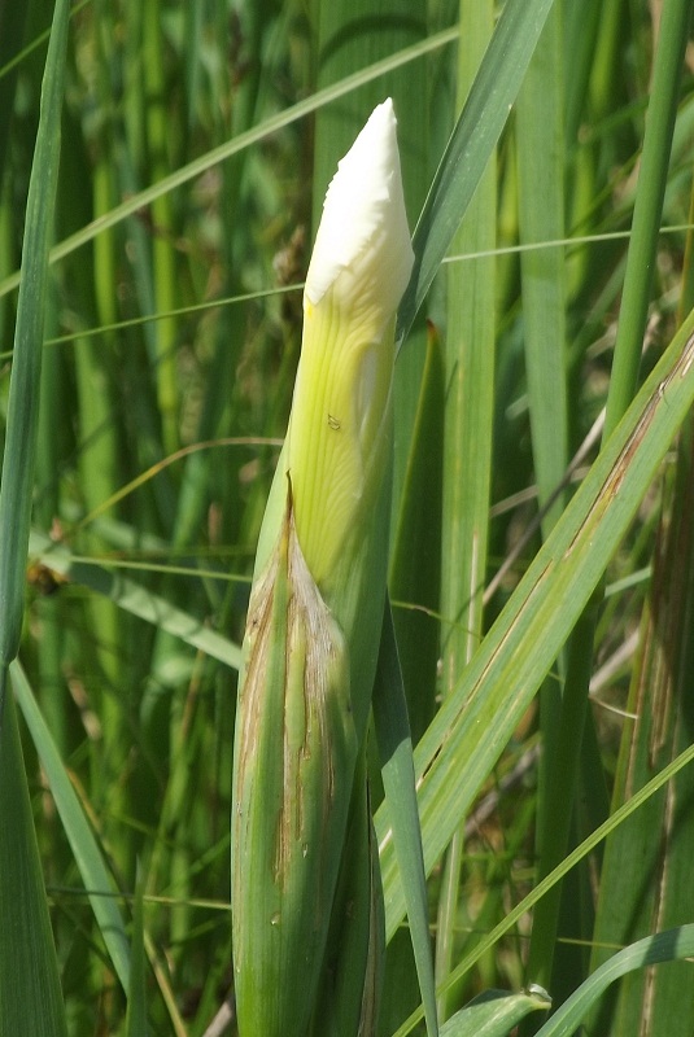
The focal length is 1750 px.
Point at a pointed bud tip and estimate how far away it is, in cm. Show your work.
Pixel: (365, 219)
Edges: (354, 287), (388, 97)
Span in pixels = sqrt((388 - 354)**2 + (287 - 97)**2) = 193 px
Physical span ~ 2.5 cm
Distance = focal length * physical span / span in pixels = 1750 * 2.5 / 193 = 22.7 cm
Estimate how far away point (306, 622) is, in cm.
24.8
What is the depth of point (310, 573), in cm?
24.8
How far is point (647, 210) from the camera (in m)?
0.276
